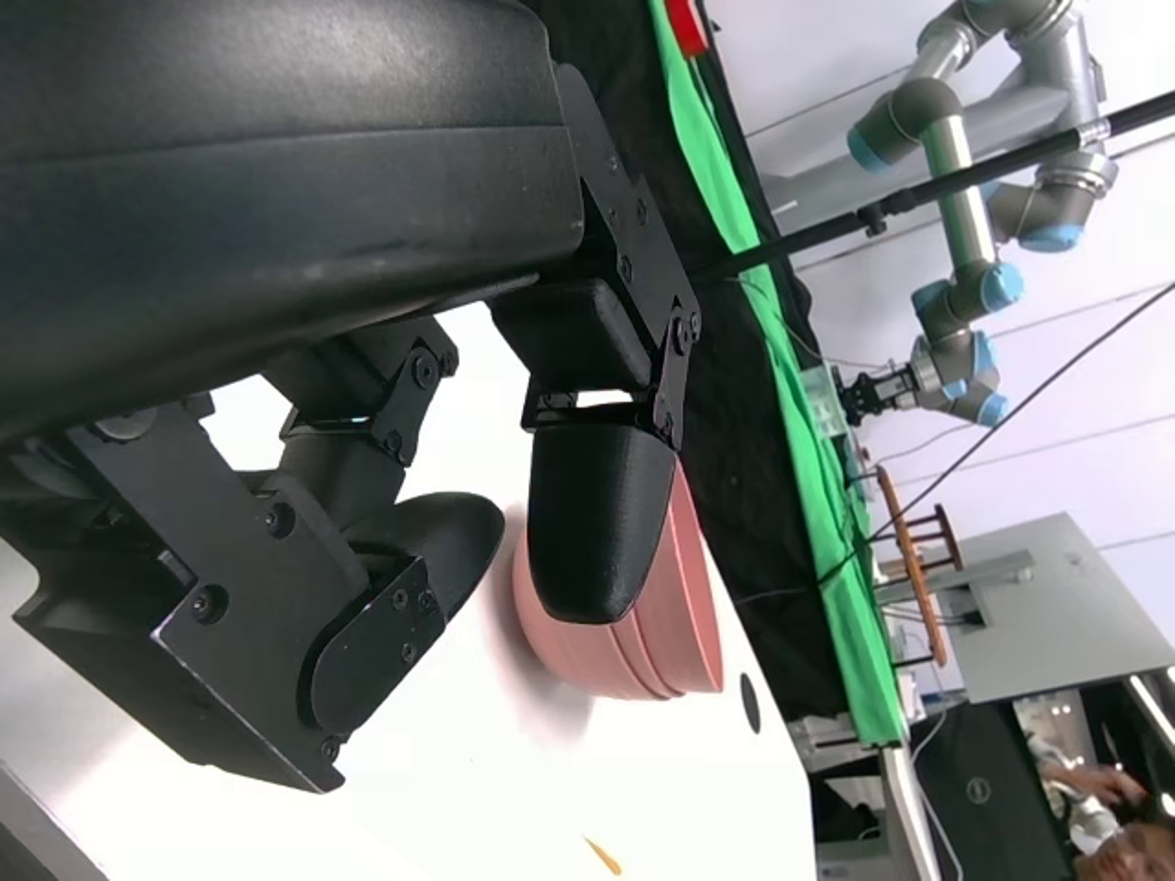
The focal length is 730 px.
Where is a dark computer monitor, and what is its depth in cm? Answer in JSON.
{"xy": [977, 769], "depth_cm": 144.7}
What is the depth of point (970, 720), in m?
1.505
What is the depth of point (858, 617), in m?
1.110
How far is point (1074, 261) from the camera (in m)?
2.014
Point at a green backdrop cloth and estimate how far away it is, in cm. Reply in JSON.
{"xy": [834, 512], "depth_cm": 112.1}
